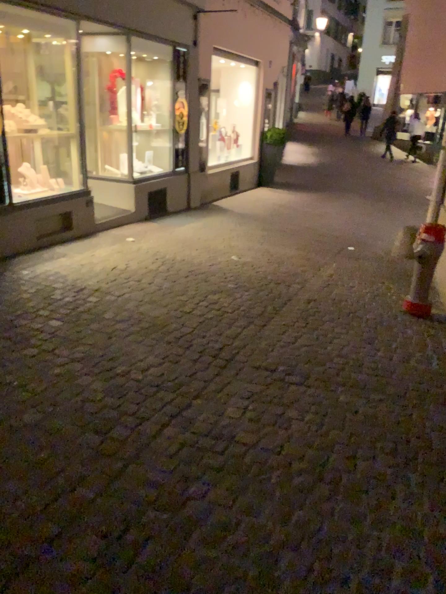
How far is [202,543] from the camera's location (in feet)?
5.64

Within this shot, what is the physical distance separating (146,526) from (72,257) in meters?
3.63

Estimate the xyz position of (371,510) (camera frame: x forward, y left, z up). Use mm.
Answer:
(1889, -569, -837)

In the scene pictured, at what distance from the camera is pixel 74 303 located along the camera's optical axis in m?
3.82

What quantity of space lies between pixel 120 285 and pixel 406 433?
8.96 feet

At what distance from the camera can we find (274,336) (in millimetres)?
3607

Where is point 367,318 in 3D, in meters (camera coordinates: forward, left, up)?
(4.05, -1.18, -0.22)

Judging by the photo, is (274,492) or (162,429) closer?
(274,492)

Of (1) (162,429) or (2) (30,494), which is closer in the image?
(2) (30,494)

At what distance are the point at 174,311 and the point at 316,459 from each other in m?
1.99

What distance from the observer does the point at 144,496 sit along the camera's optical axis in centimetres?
193

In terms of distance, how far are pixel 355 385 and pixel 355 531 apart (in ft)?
4.03

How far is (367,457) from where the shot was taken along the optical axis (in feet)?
7.31

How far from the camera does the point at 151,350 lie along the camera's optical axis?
3217 millimetres

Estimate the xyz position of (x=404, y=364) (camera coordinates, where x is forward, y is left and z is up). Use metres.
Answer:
(3.22, -1.18, -0.48)

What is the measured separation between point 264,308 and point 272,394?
1.43 metres

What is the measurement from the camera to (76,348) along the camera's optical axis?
10.2 feet

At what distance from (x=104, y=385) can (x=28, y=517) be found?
986 mm

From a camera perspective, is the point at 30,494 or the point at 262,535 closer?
the point at 262,535

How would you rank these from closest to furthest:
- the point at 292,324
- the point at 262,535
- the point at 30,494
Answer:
the point at 262,535 < the point at 30,494 < the point at 292,324

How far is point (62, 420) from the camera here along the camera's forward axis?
2.37m

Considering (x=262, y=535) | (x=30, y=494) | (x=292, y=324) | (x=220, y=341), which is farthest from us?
(x=292, y=324)

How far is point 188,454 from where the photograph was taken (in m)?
2.20
